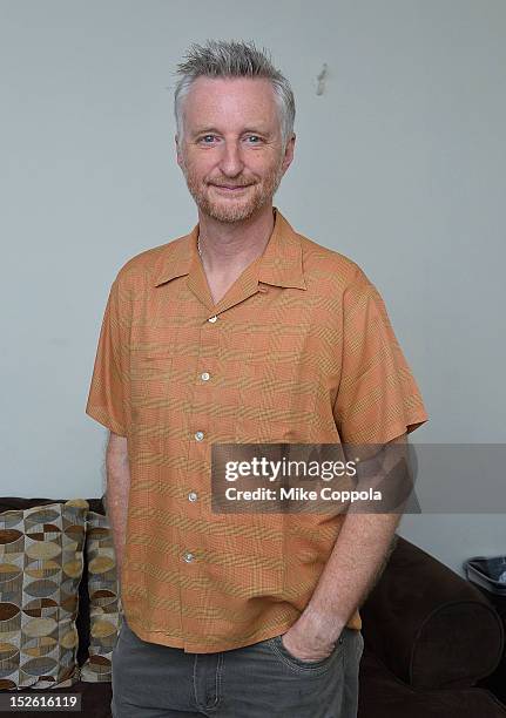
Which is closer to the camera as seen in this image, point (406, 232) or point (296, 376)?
point (296, 376)

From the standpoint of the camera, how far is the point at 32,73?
2822mm

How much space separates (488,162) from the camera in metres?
3.04

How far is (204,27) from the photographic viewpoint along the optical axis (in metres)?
2.88

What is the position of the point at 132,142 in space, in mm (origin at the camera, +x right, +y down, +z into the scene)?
(-372, -666, 2881)

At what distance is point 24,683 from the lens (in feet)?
8.15

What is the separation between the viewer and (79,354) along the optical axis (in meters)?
2.92

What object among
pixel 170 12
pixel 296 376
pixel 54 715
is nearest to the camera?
pixel 296 376

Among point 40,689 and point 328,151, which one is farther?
point 328,151

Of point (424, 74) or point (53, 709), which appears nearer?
point (53, 709)

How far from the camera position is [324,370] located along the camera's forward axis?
1.53m

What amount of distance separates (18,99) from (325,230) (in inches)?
40.1

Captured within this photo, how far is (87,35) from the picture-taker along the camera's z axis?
2.83 m

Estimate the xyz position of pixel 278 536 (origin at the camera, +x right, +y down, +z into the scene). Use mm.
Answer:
(42, 290, 1525)

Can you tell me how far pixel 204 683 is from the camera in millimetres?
1530

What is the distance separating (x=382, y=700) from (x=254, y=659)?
37.8 inches

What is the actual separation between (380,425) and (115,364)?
0.53m

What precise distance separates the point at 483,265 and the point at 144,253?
5.41 ft

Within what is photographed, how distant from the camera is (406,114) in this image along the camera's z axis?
9.80 feet

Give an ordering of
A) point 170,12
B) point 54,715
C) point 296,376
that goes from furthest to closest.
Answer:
point 170,12, point 54,715, point 296,376

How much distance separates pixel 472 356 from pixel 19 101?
1.65 meters

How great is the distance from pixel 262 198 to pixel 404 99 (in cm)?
162

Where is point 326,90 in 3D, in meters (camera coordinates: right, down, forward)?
(0.23, -0.84, 2.94)
